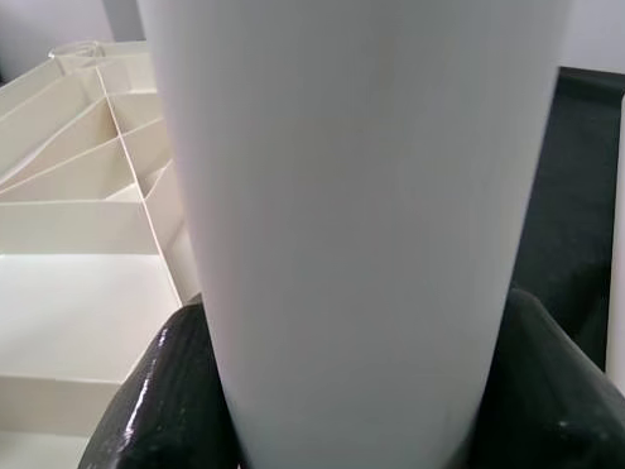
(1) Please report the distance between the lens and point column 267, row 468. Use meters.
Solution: About 0.066 m.
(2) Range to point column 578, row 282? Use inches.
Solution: About 10.7 in.
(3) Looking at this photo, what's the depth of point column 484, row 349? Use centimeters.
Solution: About 6.1 cm.
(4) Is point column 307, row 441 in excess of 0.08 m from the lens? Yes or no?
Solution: No.
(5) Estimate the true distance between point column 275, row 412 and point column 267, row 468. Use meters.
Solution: About 0.011 m.
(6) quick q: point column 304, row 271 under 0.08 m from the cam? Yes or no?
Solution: Yes.
